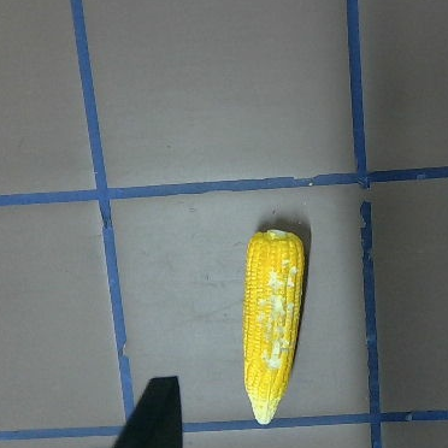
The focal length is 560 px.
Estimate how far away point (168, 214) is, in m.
0.509
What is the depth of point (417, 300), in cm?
51.9
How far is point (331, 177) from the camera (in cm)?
50.0
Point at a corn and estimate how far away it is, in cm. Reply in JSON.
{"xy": [273, 254], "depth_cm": 47.7}
